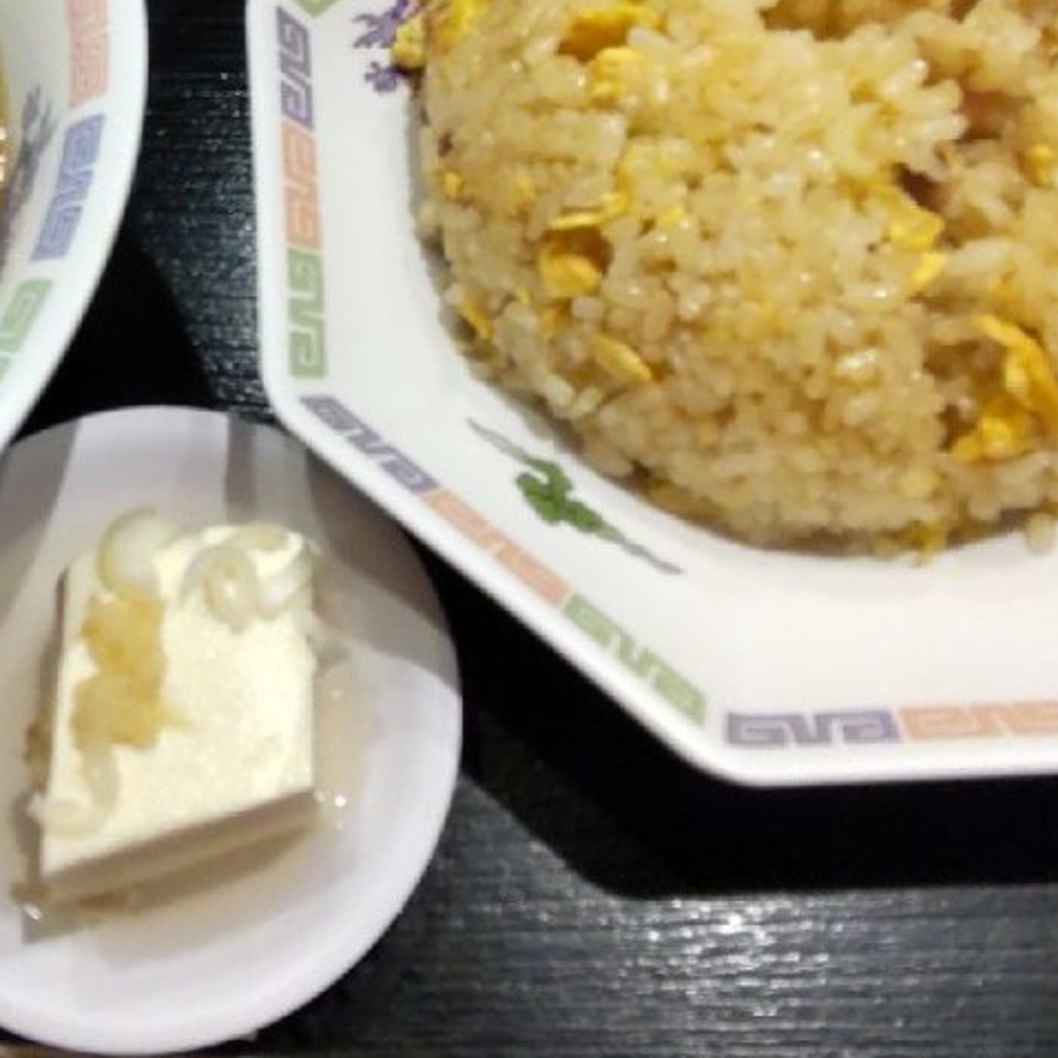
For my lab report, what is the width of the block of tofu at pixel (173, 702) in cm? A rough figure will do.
4
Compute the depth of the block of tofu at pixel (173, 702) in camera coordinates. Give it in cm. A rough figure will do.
32
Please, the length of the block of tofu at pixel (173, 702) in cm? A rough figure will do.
5
